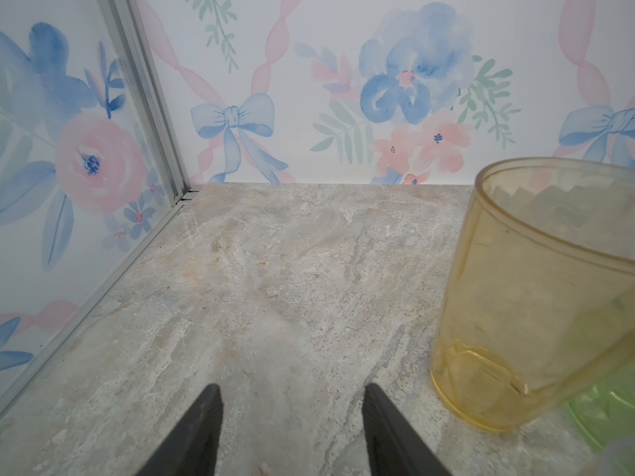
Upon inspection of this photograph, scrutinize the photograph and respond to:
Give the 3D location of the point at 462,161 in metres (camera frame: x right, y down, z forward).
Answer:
(0.227, -0.114, 0.449)

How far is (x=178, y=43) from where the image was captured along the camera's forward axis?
376mm

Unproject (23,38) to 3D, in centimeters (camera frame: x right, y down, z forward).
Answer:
(-28.5, -18.2, 23.8)

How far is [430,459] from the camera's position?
0.207 ft

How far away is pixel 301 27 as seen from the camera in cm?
36.5

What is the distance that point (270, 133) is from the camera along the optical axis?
0.437 metres

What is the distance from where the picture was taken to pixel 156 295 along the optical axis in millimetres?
258

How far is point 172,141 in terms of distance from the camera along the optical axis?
1.445 feet

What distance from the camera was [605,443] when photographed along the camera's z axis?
167 millimetres

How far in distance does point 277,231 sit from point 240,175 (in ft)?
0.612

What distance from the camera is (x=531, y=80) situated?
39.1 centimetres

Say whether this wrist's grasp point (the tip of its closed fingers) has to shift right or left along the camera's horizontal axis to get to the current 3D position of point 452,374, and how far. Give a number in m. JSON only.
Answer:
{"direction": "right", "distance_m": 0.089}

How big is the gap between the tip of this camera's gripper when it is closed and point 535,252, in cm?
10.7

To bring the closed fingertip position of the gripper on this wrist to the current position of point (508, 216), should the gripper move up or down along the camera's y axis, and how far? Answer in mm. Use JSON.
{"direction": "up", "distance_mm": 60}

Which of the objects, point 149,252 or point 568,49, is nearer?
point 149,252

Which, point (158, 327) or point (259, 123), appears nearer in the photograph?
point (158, 327)

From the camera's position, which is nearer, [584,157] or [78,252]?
[78,252]

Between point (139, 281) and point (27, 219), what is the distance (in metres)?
0.118

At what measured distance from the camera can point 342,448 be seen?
6.44 inches

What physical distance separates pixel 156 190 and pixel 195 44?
21.6cm

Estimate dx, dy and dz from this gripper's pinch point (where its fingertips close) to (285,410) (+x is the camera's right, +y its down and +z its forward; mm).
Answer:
(-15, 58, 85)

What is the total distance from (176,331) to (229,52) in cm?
36.3

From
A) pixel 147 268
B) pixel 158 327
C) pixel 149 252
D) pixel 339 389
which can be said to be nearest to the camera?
pixel 339 389

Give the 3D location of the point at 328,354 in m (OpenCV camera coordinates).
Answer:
(0.007, 0.087, 0.211)

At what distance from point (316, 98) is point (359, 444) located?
0.401m

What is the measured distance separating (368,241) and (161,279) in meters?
0.237

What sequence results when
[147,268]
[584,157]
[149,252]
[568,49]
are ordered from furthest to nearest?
[584,157] > [568,49] > [149,252] > [147,268]
